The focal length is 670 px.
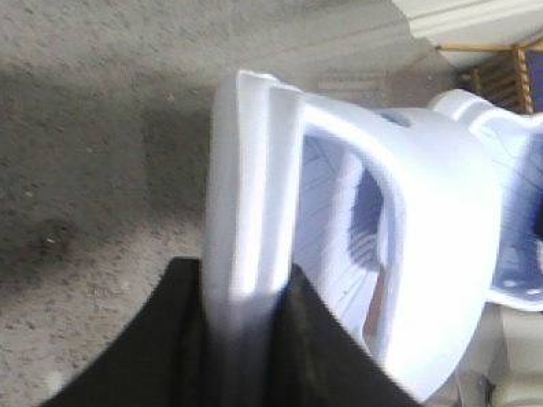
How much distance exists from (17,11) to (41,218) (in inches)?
4.07

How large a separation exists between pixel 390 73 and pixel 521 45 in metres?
0.614

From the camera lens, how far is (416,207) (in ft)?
0.527

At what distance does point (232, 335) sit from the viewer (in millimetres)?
102

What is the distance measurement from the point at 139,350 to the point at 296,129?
0.160ft

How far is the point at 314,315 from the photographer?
0.096 meters

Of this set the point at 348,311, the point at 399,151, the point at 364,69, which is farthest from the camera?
the point at 364,69

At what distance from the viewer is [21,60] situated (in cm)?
32.3

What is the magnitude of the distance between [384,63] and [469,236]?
85.1 cm

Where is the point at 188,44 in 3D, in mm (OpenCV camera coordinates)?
(-60, -114, 475)

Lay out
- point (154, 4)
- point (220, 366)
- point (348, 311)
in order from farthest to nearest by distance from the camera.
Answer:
1. point (154, 4)
2. point (348, 311)
3. point (220, 366)

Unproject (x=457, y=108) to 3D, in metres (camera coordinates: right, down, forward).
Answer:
(0.089, -0.046, 0.325)

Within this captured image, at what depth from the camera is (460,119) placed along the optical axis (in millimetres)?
331

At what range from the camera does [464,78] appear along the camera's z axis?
1686 mm

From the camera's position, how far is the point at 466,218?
184mm

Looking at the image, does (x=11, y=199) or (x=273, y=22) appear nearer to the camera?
(x=11, y=199)

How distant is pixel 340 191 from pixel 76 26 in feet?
0.779

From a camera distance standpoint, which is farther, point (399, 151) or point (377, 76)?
point (377, 76)

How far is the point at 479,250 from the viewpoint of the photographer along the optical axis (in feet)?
0.629

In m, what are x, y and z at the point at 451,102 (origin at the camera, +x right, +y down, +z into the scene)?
(0.086, -0.049, 0.324)

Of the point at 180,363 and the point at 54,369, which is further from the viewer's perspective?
the point at 54,369

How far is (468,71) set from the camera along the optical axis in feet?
5.490
